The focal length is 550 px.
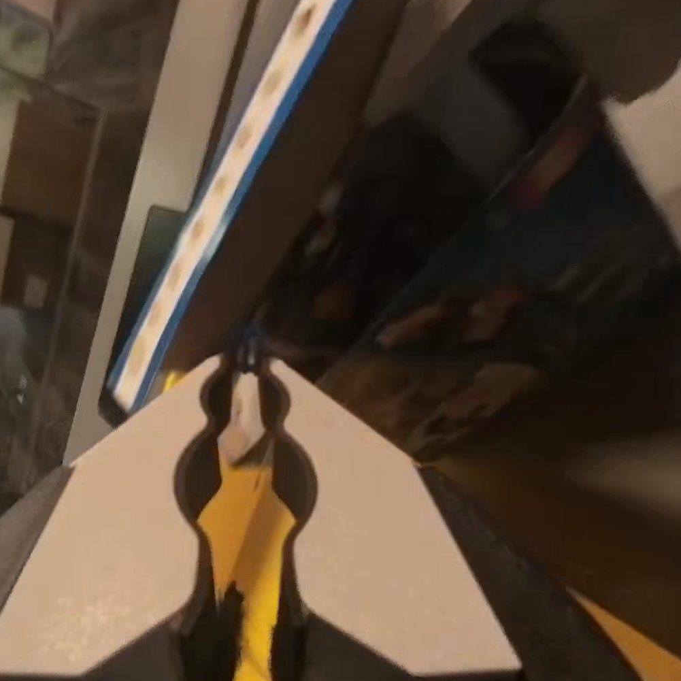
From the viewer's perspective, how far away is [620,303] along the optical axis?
24.5 cm

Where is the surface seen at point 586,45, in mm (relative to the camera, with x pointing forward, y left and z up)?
(158, -56, 69)

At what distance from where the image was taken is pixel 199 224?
14.8cm

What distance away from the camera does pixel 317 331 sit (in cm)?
20.0

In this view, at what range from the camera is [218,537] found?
39.4 centimetres

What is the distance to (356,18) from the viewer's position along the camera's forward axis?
145 millimetres

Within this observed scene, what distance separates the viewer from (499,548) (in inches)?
3.24

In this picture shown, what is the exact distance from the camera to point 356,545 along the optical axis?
0.259 feet

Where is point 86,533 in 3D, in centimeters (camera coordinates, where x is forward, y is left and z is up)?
(7.3, 3.8, -2.9)

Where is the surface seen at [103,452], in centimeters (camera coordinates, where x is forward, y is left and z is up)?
(9.1, 4.3, -2.0)

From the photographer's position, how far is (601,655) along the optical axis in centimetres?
6.8

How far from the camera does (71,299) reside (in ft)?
8.684
